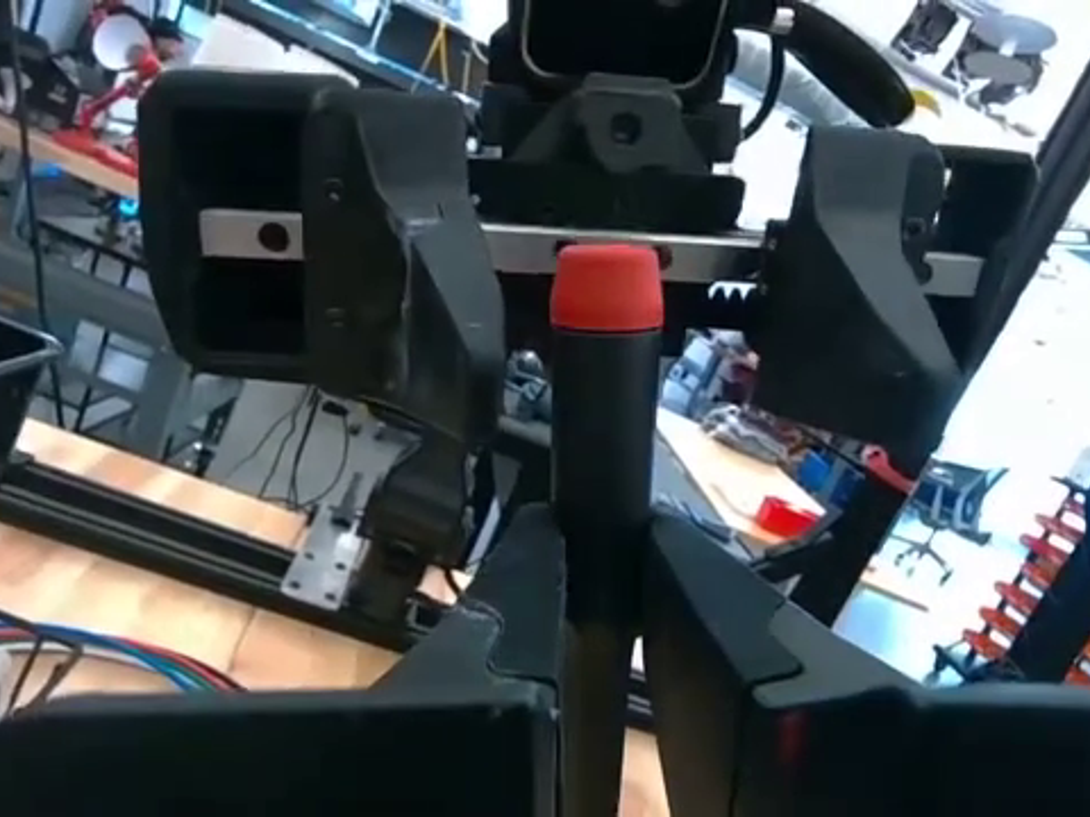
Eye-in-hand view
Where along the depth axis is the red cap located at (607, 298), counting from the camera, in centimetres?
approx. 9.1 cm
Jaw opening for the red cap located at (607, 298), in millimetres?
approx. 13 mm
